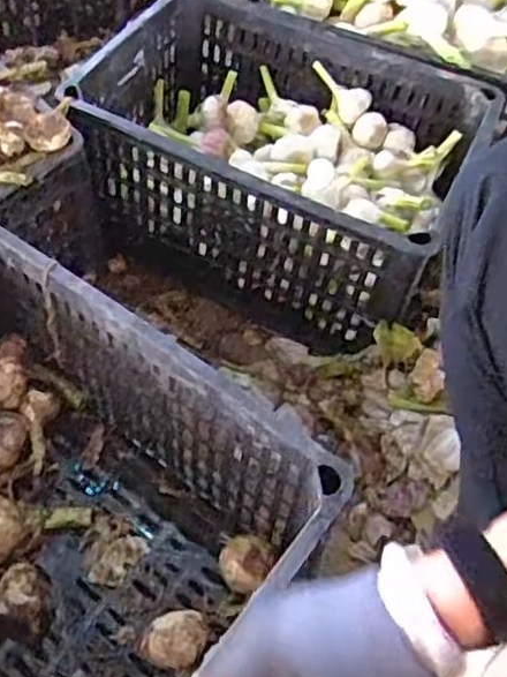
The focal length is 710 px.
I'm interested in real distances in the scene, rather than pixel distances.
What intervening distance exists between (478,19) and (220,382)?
0.692 meters

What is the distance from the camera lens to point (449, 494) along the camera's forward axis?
737mm

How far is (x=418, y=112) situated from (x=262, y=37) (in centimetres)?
22.9

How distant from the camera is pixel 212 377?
56.3cm

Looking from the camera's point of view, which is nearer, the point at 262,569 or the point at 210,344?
the point at 262,569

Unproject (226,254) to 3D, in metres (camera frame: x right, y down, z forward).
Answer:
(-0.034, -0.102, 0.842)

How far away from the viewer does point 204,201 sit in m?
0.789

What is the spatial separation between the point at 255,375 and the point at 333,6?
0.547 meters

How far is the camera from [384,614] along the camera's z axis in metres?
0.344

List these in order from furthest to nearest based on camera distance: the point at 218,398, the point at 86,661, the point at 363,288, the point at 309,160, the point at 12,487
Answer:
the point at 309,160 > the point at 363,288 > the point at 12,487 > the point at 86,661 > the point at 218,398

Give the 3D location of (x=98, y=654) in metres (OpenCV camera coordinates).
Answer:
(-0.138, 0.276, 0.628)

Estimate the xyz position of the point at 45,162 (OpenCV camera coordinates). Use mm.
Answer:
(-214, -182, 706)

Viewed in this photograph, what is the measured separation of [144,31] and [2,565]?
66.5 cm

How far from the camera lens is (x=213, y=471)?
678 millimetres

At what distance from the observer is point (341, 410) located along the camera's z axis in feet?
2.650

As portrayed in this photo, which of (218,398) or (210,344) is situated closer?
(218,398)

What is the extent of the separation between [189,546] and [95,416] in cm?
17.1

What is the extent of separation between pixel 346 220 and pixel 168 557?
1.210 ft

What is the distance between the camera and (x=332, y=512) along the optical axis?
51.0 cm

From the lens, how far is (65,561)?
26.87 inches

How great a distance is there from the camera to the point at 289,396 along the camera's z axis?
84.3cm

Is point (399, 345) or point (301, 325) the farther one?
point (301, 325)

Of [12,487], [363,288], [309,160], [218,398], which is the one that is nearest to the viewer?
[218,398]
